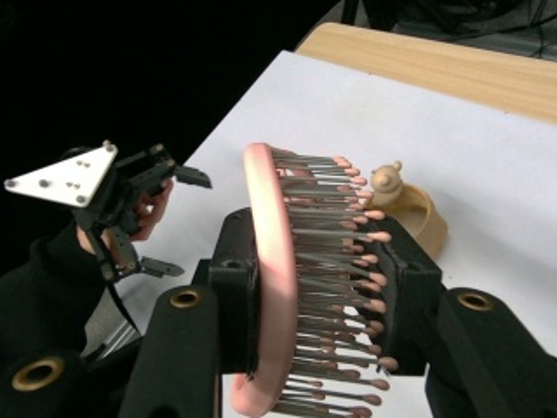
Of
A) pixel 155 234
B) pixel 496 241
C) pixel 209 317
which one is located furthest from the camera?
pixel 155 234

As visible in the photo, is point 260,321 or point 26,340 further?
point 26,340

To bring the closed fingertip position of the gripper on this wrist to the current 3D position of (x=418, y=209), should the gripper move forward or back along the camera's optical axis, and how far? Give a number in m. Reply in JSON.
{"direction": "forward", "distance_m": 0.277}

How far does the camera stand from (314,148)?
1.769 ft

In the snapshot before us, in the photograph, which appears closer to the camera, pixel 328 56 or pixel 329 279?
pixel 329 279

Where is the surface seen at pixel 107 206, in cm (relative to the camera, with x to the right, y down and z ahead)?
(-16.6, -0.3, 36.1)

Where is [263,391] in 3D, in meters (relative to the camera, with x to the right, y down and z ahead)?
(-0.003, 0.040, 0.083)

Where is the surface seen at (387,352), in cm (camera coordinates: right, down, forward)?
(2.3, 3.0, 8.1)

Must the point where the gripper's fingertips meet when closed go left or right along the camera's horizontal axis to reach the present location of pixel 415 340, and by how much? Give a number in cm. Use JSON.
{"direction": "right", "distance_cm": 2.2}

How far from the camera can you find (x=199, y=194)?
0.60 meters

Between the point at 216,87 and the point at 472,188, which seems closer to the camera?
the point at 472,188

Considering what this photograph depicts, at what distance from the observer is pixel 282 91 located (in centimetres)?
62.7

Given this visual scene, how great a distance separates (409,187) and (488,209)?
101 mm

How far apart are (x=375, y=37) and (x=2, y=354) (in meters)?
0.67

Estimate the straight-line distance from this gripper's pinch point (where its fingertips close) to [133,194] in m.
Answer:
0.31

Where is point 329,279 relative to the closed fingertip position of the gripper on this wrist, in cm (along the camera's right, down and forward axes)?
(0.6, 1.0, -2.5)

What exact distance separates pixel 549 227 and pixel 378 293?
0.36 metres

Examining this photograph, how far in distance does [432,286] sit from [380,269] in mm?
13

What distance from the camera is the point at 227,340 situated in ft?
0.25

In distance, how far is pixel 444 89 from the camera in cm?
50.9

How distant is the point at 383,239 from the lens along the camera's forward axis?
8.7 centimetres

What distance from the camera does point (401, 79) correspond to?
21.76 inches

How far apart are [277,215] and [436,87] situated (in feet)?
1.68

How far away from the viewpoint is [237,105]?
0.66m

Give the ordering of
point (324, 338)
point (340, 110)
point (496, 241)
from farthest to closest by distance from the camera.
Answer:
point (340, 110) → point (496, 241) → point (324, 338)

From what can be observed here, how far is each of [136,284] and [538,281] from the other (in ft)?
1.66

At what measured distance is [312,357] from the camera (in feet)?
0.27
